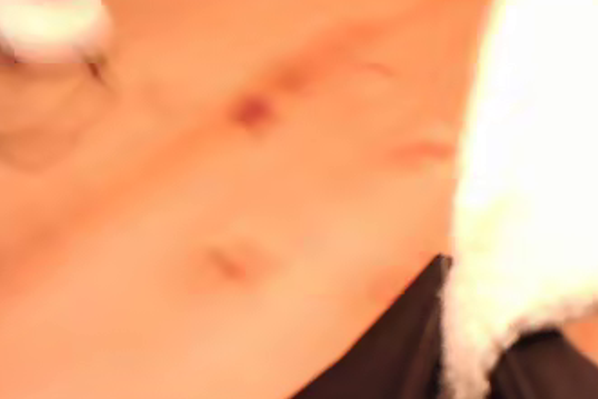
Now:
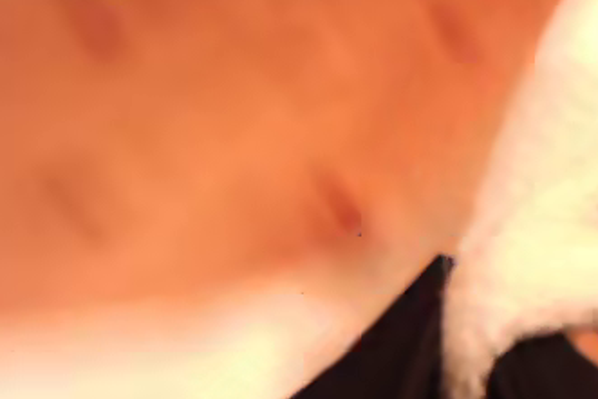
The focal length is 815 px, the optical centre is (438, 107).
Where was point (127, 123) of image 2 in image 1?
[227, 137]
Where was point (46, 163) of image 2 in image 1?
[158, 164]
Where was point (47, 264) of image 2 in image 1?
[147, 242]
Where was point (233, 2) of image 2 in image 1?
[332, 44]
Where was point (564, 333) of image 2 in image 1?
on the gripper
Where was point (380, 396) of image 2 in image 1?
on the gripper
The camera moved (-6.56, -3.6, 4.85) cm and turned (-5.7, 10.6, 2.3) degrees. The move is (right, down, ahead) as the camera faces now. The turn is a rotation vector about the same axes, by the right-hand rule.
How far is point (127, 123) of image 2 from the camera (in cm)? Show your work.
In image 1: (227, 137)
Lens distortion: small
Corrected for the turn = (227, 137) rotated by (5.7, -10.6, -2.3) degrees = (55, 67)
Parallax in x = 55 - 127 = -72 px
Pixels from centre = 55 - 438 = -383 px
Depth = (focal length · move right - pixels from centre · move ahead) / parallax = (815 · (-6.56) - (-383) · 4.85) / (-72) = (-5346.4 - (-1857.55)) / (-72) = -3488.85 / (-72) = 48.5 cm
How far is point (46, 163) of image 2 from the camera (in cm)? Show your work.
In image 1: (158, 164)
Lens distortion: small
Corrected for the turn = (158, 164) rotated by (5.7, -10.6, -2.3) degrees = (-22, 99)
Parallax in x = -22 - 46 = -68 px
Pixels from centre = -22 - 438 = -460 px
Depth = (focal length · move right - pixels from centre · move ahead) / parallax = (815 · (-6.56) - (-460) · 4.85) / (-68) = (-5346.4 - (-2231)) / (-68) = -3115.4 / (-68) = 45.8 cm
